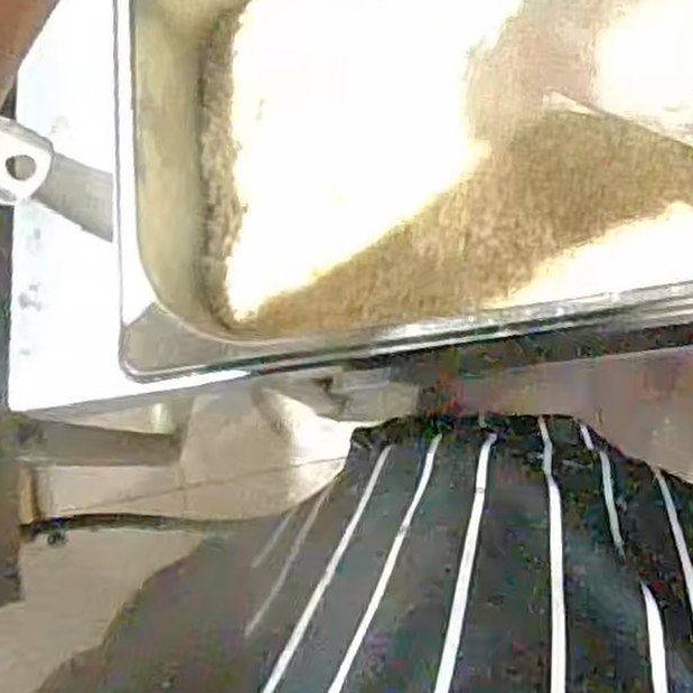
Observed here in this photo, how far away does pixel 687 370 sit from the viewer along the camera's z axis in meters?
1.225

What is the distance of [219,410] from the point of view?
4.577 ft

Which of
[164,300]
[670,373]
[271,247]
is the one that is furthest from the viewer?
[670,373]

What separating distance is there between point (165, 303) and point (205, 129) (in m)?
0.136

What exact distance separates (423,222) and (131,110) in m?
0.153

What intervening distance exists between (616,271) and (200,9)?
276 mm

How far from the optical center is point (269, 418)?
1.342 m

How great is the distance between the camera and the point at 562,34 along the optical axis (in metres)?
0.295

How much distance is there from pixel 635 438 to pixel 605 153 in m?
0.871

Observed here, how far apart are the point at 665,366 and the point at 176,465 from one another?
0.727 meters

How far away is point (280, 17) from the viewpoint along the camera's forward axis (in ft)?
1.684

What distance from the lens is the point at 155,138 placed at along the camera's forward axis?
0.432m

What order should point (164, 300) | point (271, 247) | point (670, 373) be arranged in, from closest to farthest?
point (164, 300), point (271, 247), point (670, 373)

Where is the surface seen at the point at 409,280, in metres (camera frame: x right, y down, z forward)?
(0.032, -0.034, 0.438)

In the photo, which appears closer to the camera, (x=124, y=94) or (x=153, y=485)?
(x=124, y=94)

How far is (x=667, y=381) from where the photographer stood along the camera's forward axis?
122.5 centimetres

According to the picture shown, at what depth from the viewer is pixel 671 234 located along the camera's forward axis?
0.419m

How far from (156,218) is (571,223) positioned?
20.8 cm

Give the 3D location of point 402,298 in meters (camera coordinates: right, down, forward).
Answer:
(0.028, -0.025, 0.439)

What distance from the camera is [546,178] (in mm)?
430

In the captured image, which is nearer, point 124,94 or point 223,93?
point 124,94

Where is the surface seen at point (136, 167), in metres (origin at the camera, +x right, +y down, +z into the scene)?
(-0.098, -0.085, 0.411)

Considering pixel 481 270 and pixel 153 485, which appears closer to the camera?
pixel 481 270
